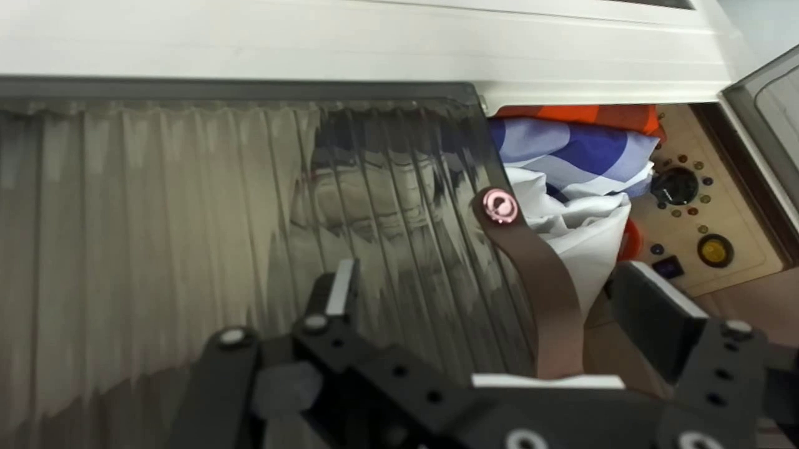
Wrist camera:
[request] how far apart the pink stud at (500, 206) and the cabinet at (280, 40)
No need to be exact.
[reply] I get 11cm.
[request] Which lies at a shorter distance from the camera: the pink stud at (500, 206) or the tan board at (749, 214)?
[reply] The pink stud is closer.
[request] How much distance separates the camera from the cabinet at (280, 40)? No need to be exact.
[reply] The depth is 18cm.
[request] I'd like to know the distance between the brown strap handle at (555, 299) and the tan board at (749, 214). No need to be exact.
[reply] Roughly 20cm in a straight line.
